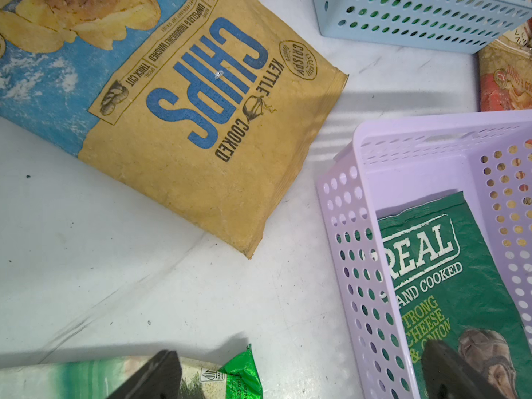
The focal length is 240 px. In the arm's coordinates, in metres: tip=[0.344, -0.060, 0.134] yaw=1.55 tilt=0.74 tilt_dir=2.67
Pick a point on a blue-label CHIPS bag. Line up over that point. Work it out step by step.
Blue-label CHIPS bag: at (186, 94)
Going straight down, the gripper lands at: (234, 310)
Gap right in the picture: about -0.047 m
Gap up in the picture: about 0.156 m
Picture right, in the arm's axes = (cos(yaw), sin(yaw)) = (cos(1.55), sin(1.55)) = (0.021, 1.000)
Picture up, in the arm's axes = (-sin(yaw), cos(yaw)) = (-1.000, 0.021)
Move = gap right * picture right + gap up * picture up = -0.047 * (0.021, 1.000) + 0.156 * (-1.000, 0.021) = (-0.157, -0.044) m
Target = tip + move = (0.344, -0.060) + (-0.157, -0.044) = (0.187, -0.104) m
Length of the move = sqrt((-0.157)^2 + (-0.044)^2) = 0.163 m
Lined up to begin with (within 0.02 m)? 0.163 >= 0.02, so no
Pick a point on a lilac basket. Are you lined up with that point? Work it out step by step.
Lilac basket: at (475, 161)
Going straight down, the gripper lands at: (234, 310)
Gap right in the picture: about 0.297 m
Gap up in the picture: about 0.158 m
Picture right, in the arm's axes = (cos(yaw), sin(yaw)) = (cos(1.55), sin(1.55)) = (0.021, 1.000)
Picture up, in the arm's axes = (-sin(yaw), cos(yaw)) = (-1.000, 0.021)
Move = gap right * picture right + gap up * picture up = 0.297 * (0.021, 1.000) + 0.158 * (-1.000, 0.021) = (-0.152, 0.300) m
Target = tip + move = (0.344, -0.060) + (-0.152, 0.300) = (0.192, 0.240) m
Length of the move = sqrt((-0.152)^2 + 0.300^2) = 0.336 m
Lined up (within 0.02 m)? 0.336 >= 0.02, so no
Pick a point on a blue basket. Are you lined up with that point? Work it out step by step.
Blue basket: at (441, 24)
Going straight down, the gripper lands at: (234, 310)
Gap right in the picture: about 0.216 m
Gap up in the picture: about 0.291 m
Picture right, in the arm's axes = (cos(yaw), sin(yaw)) = (cos(1.55), sin(1.55)) = (0.021, 1.000)
Picture up, in the arm's axes = (-sin(yaw), cos(yaw)) = (-1.000, 0.021)
Move = gap right * picture right + gap up * picture up = 0.216 * (0.021, 1.000) + 0.291 * (-1.000, 0.021) = (-0.286, 0.222) m
Target = tip + move = (0.344, -0.060) + (-0.286, 0.222) = (0.058, 0.162) m
Length of the move = sqrt((-0.286)^2 + 0.222^2) = 0.362 m
Lined up (within 0.02 m)? 0.362 >= 0.02, so no
